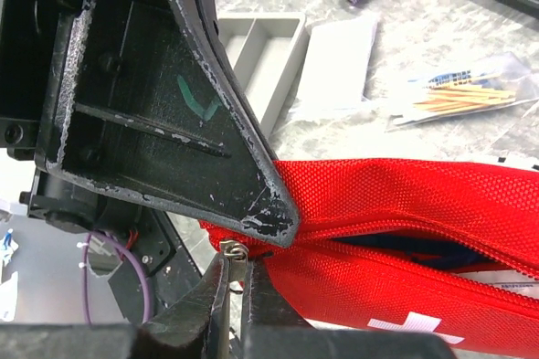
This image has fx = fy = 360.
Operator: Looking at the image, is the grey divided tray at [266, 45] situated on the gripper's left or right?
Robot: right
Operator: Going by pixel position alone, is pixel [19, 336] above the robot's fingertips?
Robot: no
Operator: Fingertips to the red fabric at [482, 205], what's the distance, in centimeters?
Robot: 8.8
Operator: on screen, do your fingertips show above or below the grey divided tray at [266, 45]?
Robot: below
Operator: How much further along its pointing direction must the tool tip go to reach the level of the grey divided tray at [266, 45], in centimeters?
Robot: 38.1
